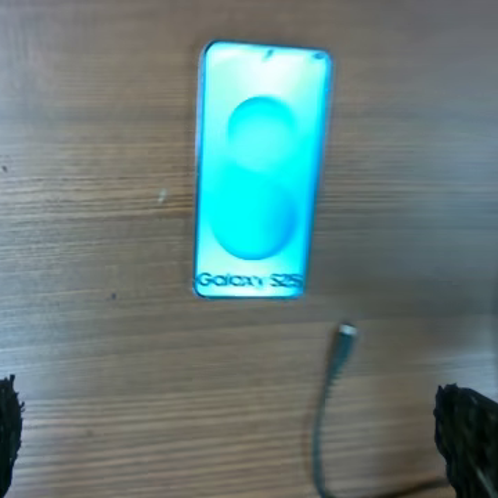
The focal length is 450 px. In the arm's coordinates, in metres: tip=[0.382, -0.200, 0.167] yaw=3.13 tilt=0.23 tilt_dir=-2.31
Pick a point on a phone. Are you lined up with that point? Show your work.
Phone: at (262, 103)
Spot straight below the gripper: (189, 221)
Offset right in the image: about 0.040 m
Offset up in the image: about 0.067 m
Image right, in the arm's axes = (cos(yaw), sin(yaw)) = (cos(3.13), sin(3.13)) = (-1.000, 0.012)
Image up, in the arm's axes = (-sin(yaw), cos(yaw)) = (-0.012, -1.000)
Move = offset right * image right + offset up * image up = 0.040 * (-1.000, 0.012) + 0.067 * (-0.012, -1.000) = (-0.041, -0.067) m
New position = tip + move = (0.382, -0.200) + (-0.041, -0.067) = (0.341, -0.267) m
Distance to move = sqrt((-0.041)^2 + (-0.067)^2) = 0.079 m
Lined up (within 0.02 m)? 0.079 >= 0.02, so no
